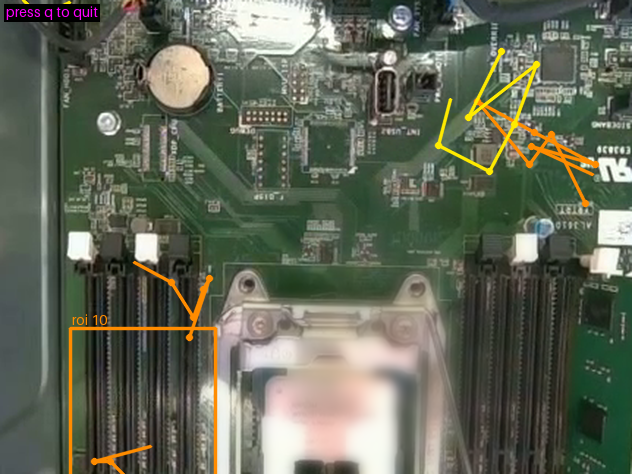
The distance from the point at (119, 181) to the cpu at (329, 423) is 10 centimetres.
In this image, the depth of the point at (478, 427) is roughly 19 centimetres.
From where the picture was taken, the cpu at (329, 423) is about 19 centimetres away.
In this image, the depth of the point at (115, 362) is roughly 19 centimetres.
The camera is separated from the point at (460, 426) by 19 centimetres.
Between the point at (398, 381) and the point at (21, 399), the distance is 12 centimetres.
